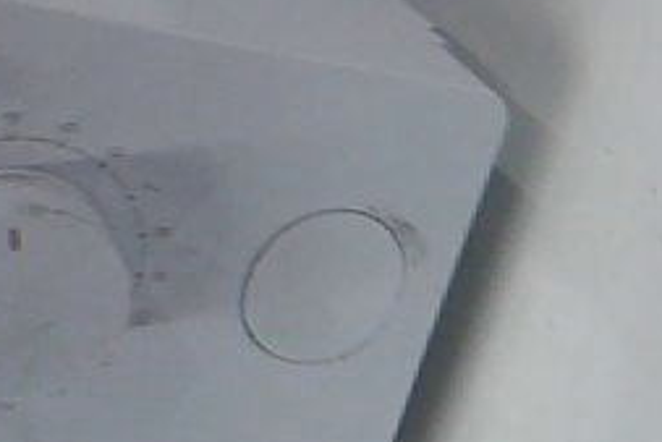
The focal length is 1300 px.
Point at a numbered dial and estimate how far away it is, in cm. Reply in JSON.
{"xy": [14, 275], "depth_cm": 21.6}
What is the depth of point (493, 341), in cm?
28.6
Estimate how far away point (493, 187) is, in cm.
29.2
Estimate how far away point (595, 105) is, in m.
0.263
